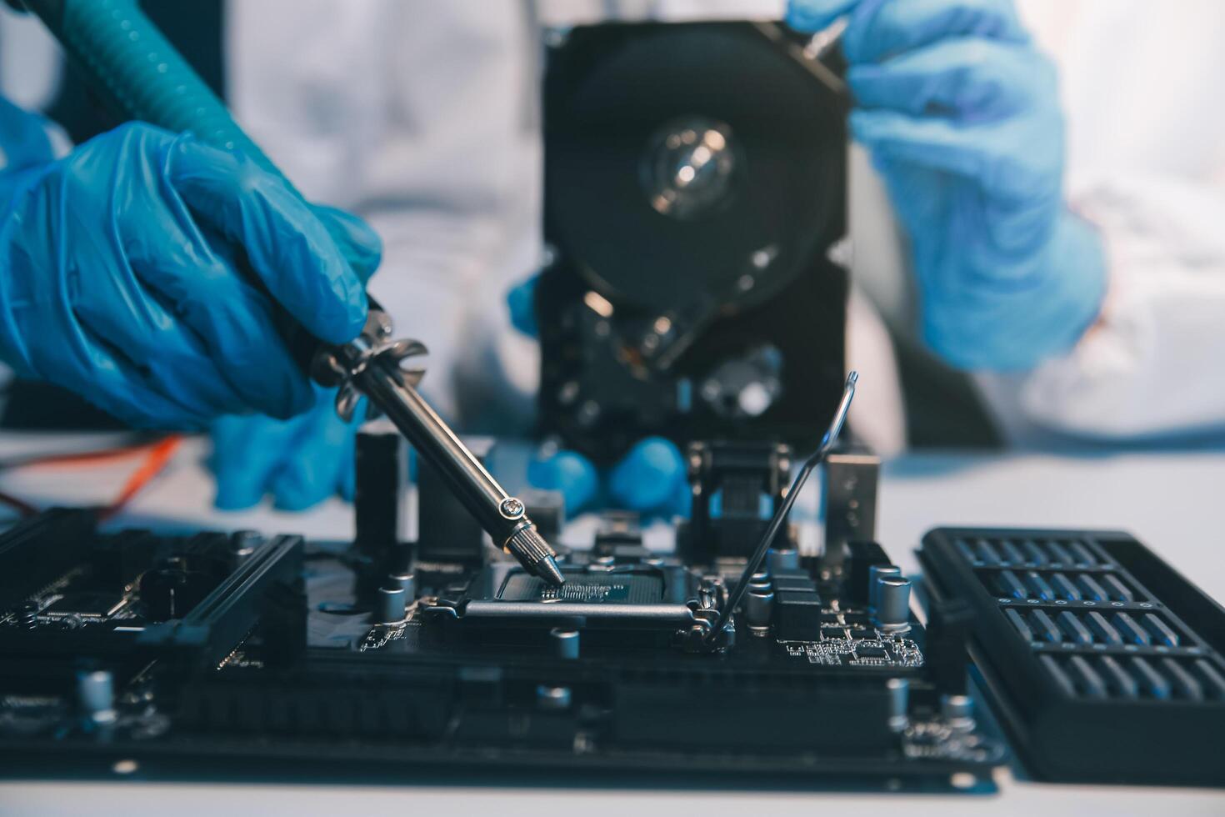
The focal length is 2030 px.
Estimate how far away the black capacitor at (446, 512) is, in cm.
54.5
